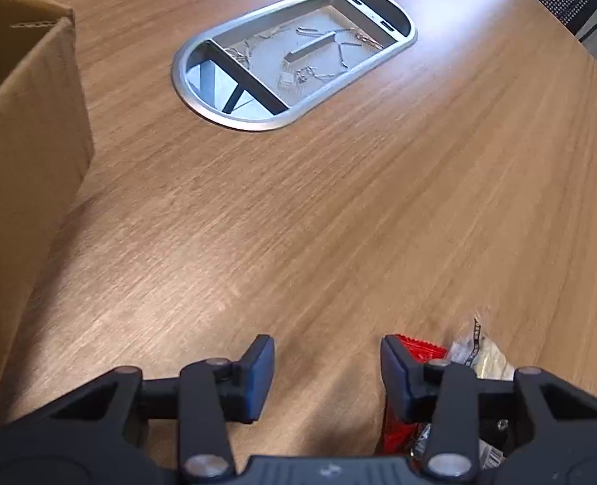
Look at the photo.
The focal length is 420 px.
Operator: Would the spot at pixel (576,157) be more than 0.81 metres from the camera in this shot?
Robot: no
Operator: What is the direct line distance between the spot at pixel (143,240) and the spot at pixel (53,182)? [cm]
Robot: ~6.2 centimetres
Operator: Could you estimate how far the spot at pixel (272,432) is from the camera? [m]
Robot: The depth is 0.172 metres.
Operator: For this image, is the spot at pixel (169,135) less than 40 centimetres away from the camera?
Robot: yes
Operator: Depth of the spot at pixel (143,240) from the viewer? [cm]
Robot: Its depth is about 18.7 centimetres.
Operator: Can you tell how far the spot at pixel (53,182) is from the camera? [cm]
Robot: I'd say 13.1 centimetres.
